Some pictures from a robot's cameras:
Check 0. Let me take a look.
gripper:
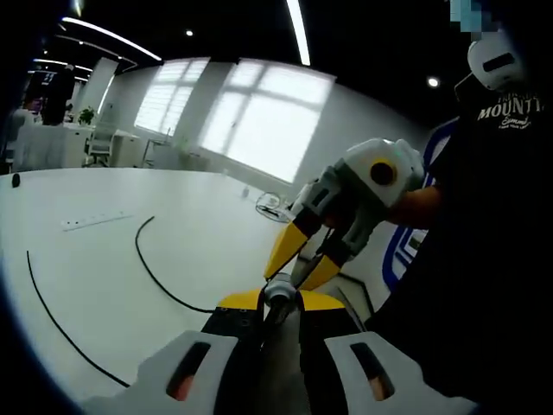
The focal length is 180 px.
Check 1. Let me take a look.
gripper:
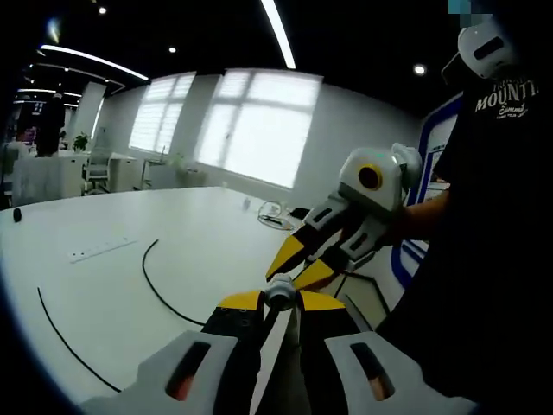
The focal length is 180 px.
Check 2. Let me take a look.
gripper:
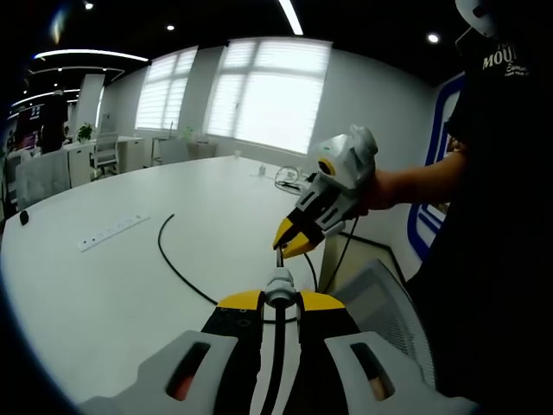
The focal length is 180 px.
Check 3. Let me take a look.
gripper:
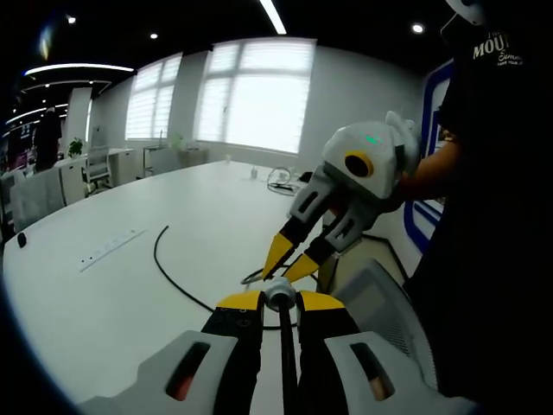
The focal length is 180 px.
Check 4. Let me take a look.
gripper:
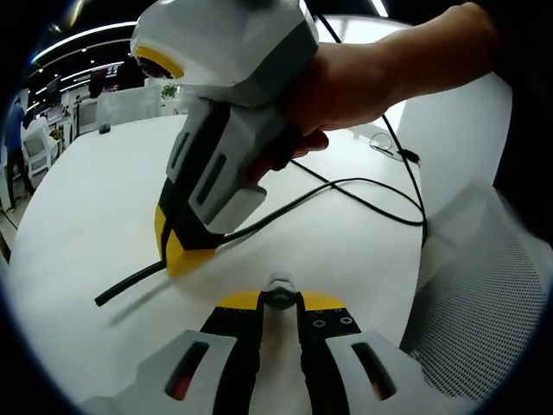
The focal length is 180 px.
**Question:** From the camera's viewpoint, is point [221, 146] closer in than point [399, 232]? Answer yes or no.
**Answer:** Yes.

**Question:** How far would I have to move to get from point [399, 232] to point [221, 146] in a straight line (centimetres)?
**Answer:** 31

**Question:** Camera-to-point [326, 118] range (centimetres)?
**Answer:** 8

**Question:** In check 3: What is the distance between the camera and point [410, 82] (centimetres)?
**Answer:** 152

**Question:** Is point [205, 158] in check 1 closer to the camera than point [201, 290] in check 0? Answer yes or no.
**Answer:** No.

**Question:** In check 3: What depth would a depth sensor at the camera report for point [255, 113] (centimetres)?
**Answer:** 227

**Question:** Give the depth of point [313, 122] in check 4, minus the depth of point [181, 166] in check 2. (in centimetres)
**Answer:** -115

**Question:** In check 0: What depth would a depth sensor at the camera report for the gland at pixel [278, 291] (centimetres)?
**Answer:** 12

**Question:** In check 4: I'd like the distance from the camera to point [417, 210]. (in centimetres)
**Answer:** 35

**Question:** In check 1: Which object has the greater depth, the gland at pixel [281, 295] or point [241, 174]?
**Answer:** point [241, 174]

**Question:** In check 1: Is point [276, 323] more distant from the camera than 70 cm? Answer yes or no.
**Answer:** No.

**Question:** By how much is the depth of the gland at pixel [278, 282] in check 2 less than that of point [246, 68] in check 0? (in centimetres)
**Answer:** 225

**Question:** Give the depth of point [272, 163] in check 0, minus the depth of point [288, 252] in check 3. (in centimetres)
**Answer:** 230

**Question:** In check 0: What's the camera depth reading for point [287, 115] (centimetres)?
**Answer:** 234

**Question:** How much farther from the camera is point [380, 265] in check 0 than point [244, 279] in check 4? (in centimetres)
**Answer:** 194

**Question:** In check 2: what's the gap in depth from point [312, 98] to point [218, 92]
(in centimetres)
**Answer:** 31

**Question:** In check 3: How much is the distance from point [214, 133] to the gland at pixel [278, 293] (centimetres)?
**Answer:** 286

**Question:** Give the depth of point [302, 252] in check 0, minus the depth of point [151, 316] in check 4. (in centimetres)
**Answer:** 244

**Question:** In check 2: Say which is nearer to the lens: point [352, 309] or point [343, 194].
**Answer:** point [343, 194]

